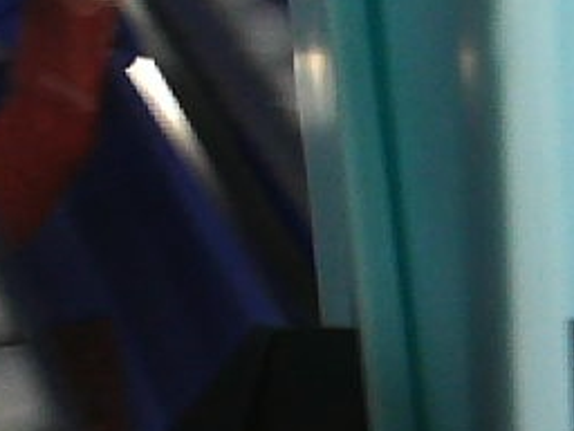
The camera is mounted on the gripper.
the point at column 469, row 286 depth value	7.2 centimetres
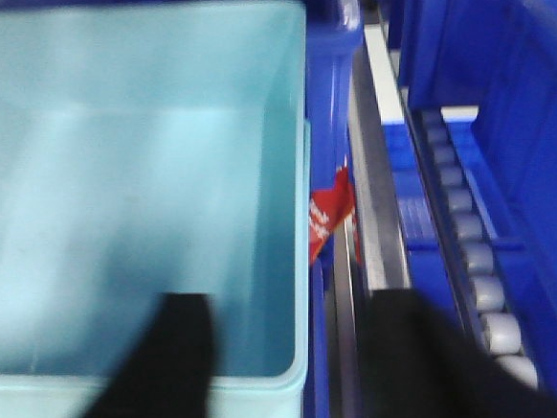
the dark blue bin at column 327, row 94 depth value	35.8 centimetres
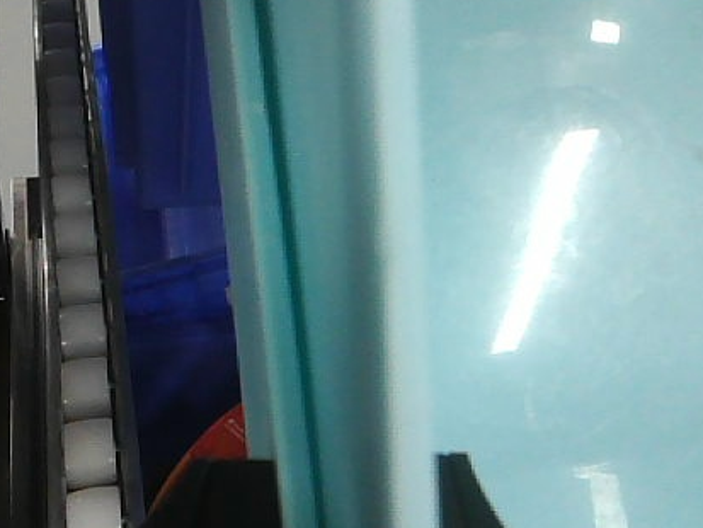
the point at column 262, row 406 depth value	9.9 centimetres
